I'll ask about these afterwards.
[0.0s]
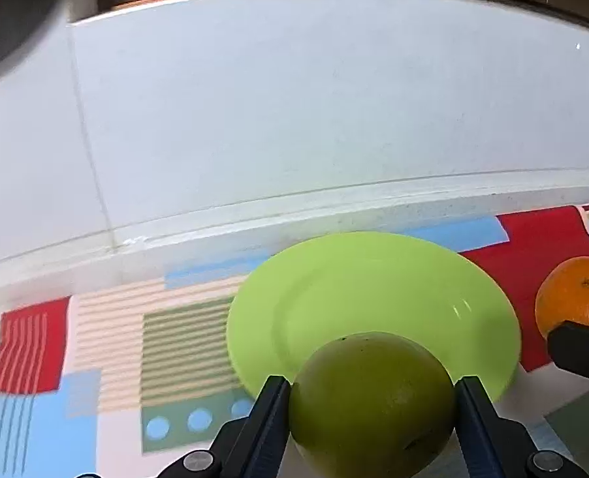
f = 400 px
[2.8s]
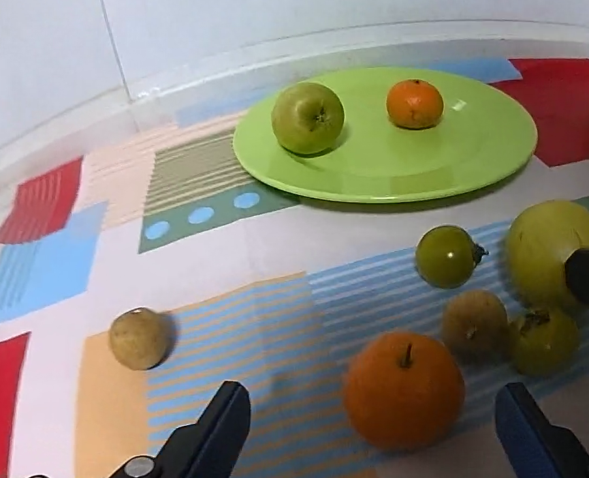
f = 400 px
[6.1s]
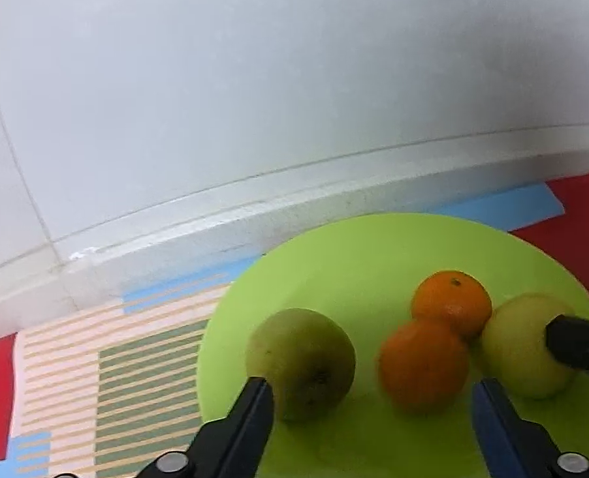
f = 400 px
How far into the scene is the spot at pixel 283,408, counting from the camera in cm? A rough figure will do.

16 centimeters

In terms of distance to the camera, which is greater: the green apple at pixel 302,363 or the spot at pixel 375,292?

the spot at pixel 375,292

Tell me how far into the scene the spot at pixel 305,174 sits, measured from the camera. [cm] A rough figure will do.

27 centimeters

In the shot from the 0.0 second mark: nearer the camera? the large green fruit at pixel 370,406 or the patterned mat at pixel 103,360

the large green fruit

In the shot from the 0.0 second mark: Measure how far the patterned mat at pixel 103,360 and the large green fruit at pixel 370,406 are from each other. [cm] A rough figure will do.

27 centimeters

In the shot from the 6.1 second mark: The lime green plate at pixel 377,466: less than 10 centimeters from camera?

no

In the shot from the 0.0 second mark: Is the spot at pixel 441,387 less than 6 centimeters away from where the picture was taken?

no

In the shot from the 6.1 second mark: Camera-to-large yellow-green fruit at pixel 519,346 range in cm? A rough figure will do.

14 centimeters

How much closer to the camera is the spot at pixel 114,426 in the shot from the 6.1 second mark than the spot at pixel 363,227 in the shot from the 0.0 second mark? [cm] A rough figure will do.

19 centimeters

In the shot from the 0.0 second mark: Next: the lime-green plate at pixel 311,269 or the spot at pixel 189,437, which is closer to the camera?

the spot at pixel 189,437

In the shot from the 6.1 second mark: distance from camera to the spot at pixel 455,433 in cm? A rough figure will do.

15 centimeters

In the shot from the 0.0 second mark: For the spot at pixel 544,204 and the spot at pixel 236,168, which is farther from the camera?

the spot at pixel 544,204

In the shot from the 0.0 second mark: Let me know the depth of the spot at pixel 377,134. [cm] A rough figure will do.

35 centimeters

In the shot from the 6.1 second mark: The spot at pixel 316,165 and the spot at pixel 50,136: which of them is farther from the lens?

the spot at pixel 316,165

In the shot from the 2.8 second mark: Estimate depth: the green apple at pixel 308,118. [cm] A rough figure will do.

25 centimeters

